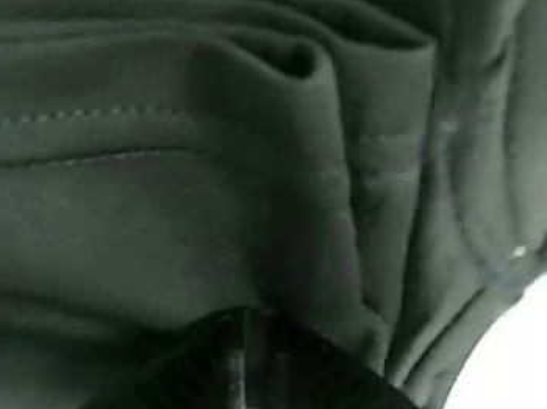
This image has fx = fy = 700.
Q1. Say the depth of the surface at <427, 272>.
A1. Approximately 0.13 m

Q2. Based on this photo, what's the distance between the surface at <427, 272> and the surface at <496, 202>?
A2. Approximately 0.02 m

Q3. How far into the scene is the surface at <210, 261>, counting from the camera?
A3. Approximately 0.13 m

Q4. From the camera, how far is the surface at <507, 337>?
A4. Approximately 0.12 m

Q5. Let me check the distance from the surface at <507, 337> to the surface at <343, 316>.
A5. Approximately 0.03 m

Q6. From the surface at <210, 261>, how far is the surface at <338, 323>?
A6. Approximately 0.03 m

Q7. At what distance from the camera does the surface at <496, 202> appear?
A7. Approximately 0.13 m

